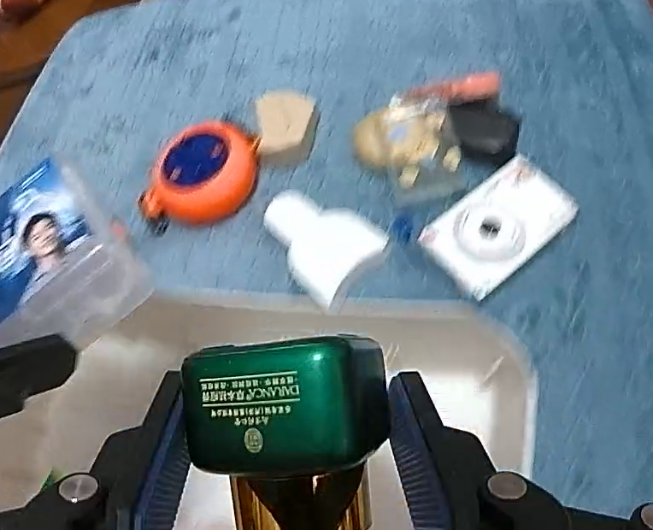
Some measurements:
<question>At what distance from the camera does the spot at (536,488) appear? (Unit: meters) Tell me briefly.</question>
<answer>Seen from the camera, the spot at (536,488) lies at a depth of 0.076 m.</answer>
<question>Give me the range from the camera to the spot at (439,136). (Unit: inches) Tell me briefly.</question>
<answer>The distance from the camera to the spot at (439,136) is 12.3 in.</answer>
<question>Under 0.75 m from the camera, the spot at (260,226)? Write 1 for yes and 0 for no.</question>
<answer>1</answer>
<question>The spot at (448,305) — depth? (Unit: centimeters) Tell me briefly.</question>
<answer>From the lens, the spot at (448,305) is about 30.7 cm away.</answer>
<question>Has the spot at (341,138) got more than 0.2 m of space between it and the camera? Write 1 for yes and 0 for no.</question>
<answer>1</answer>
